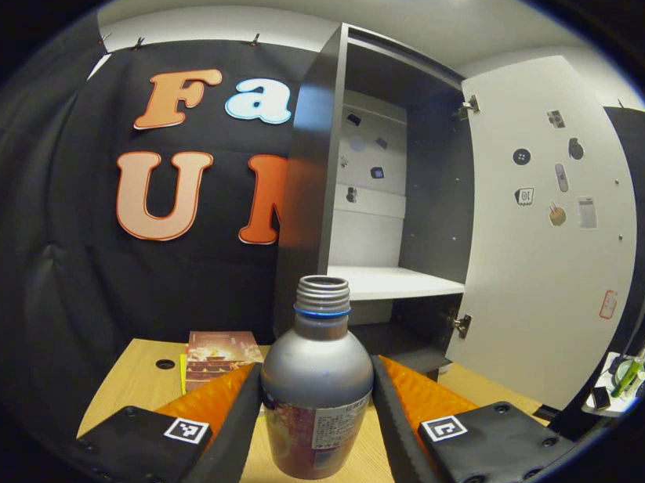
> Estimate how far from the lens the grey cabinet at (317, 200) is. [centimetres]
39.8
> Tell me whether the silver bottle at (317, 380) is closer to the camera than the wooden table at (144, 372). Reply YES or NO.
YES
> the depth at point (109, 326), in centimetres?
61.0
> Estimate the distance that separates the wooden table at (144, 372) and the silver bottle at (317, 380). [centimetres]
66.9
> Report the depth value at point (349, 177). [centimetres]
69.4
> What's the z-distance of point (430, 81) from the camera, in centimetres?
47.4
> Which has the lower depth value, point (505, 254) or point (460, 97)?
point (505, 254)
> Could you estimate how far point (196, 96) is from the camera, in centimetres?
65.2
